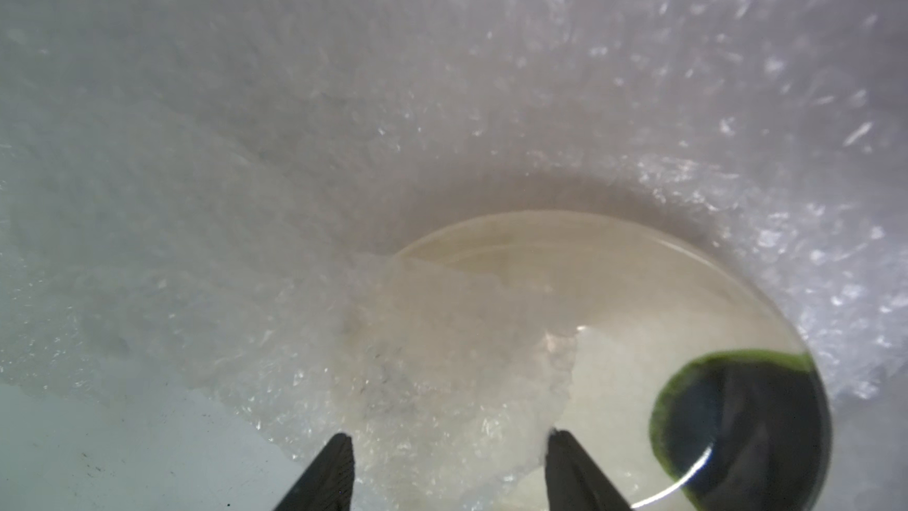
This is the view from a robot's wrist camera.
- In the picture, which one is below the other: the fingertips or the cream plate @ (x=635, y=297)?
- The fingertips
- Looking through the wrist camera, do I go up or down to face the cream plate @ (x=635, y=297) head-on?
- Up
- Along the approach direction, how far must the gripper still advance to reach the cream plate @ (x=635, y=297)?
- ~2.9 cm
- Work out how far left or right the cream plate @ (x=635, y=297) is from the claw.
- 5.6 cm to the right
